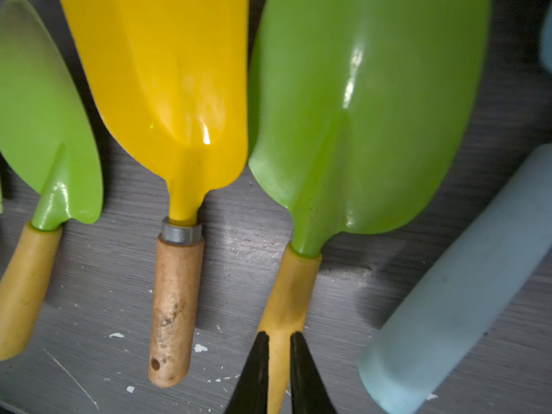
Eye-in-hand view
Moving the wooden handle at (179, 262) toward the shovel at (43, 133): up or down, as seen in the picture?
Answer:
Up
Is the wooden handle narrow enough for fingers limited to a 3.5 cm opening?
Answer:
Yes
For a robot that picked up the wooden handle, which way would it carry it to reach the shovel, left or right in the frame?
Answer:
Left
